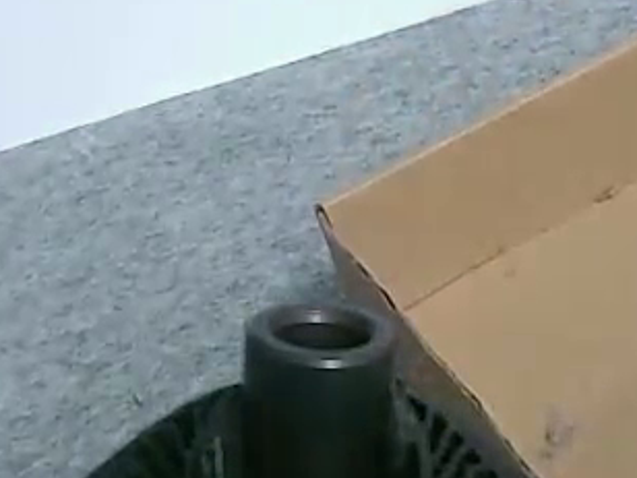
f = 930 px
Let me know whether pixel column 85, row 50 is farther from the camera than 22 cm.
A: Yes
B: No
A
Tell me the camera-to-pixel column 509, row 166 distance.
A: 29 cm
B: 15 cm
A
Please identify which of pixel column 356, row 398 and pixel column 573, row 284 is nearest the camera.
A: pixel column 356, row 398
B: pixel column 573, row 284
A
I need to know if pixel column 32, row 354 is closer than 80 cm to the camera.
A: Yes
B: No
A
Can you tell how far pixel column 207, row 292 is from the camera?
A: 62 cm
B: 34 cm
B
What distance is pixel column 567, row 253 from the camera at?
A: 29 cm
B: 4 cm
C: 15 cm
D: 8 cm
A
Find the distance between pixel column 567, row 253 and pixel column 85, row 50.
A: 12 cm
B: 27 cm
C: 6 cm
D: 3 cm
B
